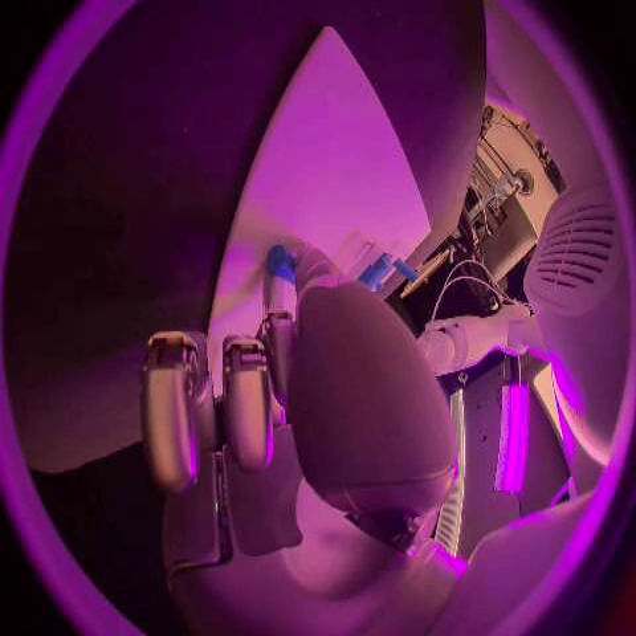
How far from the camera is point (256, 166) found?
0.063 m

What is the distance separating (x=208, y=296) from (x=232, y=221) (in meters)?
0.050

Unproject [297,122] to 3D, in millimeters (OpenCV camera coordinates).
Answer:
(-7, -64, 57)

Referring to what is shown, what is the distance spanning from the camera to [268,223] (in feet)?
0.297

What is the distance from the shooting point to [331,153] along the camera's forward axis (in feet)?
0.253

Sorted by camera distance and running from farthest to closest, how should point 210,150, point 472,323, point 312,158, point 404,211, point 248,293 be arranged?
point 472,323, point 404,211, point 248,293, point 312,158, point 210,150

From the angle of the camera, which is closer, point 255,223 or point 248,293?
point 255,223

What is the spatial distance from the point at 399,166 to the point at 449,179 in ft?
0.523

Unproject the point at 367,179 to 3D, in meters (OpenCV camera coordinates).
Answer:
(0.037, -0.076, 0.107)

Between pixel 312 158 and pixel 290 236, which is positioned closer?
pixel 312 158

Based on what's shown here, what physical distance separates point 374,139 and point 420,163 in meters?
0.079

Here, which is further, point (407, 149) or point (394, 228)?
point (394, 228)

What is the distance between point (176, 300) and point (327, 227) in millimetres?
110

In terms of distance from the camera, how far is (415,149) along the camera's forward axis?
10.5 cm

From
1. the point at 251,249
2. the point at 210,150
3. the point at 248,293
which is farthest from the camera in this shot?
the point at 248,293

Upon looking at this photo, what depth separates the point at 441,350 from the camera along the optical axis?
0.350 metres

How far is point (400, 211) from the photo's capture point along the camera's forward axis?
0.564 ft

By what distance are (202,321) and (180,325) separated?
17 millimetres

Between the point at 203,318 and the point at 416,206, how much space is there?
0.821 feet

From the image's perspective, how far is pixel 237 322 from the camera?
149mm

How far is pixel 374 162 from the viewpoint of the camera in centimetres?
9.7

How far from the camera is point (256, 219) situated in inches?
3.31

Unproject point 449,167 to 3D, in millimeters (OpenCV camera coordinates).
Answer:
(171, -151, 156)
